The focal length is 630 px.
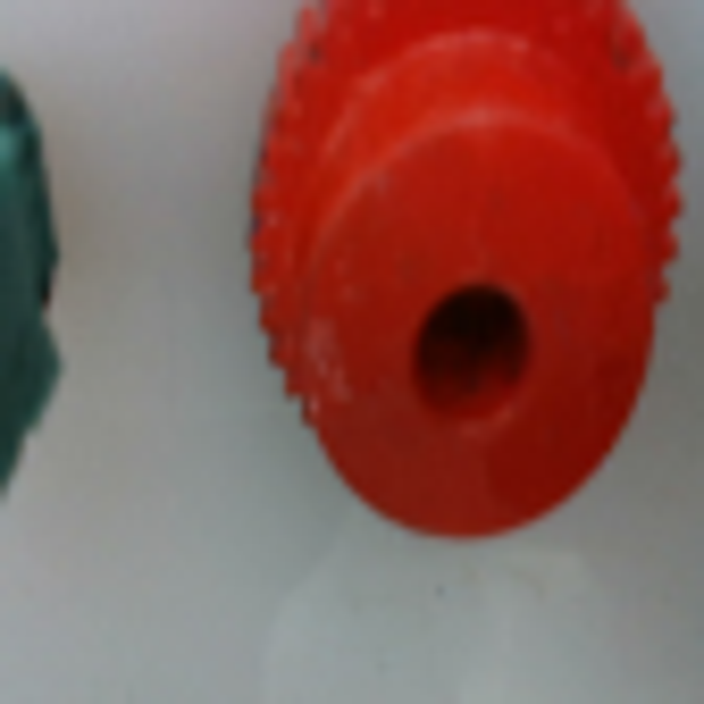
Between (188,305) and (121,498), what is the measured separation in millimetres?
84

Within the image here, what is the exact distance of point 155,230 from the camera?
0.651 feet

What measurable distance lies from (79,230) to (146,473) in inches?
3.63

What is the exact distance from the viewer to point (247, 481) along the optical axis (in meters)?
0.226

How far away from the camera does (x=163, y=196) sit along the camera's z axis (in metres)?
0.195

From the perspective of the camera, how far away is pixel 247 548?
23.5cm

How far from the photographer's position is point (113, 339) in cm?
21.1

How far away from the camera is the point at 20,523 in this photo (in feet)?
0.777

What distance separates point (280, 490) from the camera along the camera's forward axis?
0.226 metres

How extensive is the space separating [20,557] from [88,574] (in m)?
0.031

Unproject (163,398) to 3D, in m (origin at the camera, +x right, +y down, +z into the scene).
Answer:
(-0.068, 0.015, 0.217)

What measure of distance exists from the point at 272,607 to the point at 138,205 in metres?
0.164

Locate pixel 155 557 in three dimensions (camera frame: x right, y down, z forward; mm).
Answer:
(-80, 82, 238)

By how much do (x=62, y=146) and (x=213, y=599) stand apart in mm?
182

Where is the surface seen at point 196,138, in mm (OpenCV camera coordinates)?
(-50, -68, 188)

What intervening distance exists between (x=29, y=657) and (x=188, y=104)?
254mm

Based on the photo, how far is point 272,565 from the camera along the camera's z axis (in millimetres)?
237

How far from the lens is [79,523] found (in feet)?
0.773
